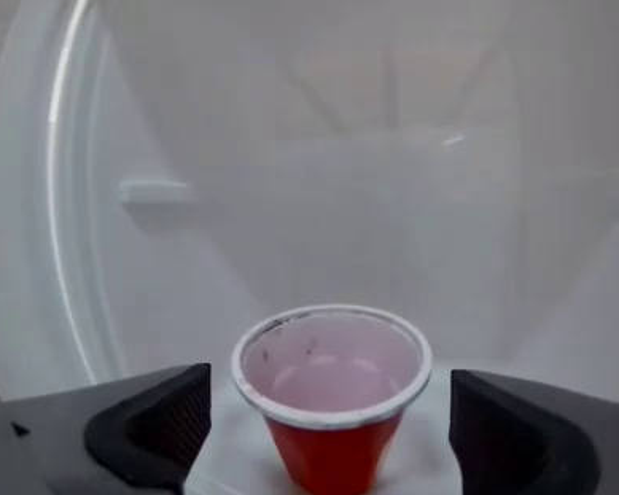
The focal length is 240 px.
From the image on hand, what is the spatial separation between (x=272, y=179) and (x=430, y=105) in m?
0.15

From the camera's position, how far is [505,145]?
0.14m

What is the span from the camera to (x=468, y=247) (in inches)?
6.35

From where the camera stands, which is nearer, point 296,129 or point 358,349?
point 358,349

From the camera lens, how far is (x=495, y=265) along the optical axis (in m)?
0.15

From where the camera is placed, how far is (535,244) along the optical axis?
142 millimetres

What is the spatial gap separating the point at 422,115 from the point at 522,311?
0.585 feet

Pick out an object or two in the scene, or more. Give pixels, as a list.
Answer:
- cup (331, 382)

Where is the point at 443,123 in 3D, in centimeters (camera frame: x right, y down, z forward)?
(10.0, -9.5, 15.5)

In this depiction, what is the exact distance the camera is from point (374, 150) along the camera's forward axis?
180 mm

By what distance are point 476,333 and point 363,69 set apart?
0.792 ft

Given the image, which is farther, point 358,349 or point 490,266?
point 490,266

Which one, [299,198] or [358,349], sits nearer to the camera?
[358,349]

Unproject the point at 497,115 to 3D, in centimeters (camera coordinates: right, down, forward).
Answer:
(14.2, -10.2, 13.9)

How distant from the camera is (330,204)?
20.4cm

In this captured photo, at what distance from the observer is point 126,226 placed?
208 mm

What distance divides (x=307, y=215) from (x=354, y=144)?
0.07 m

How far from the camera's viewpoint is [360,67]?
0.559ft
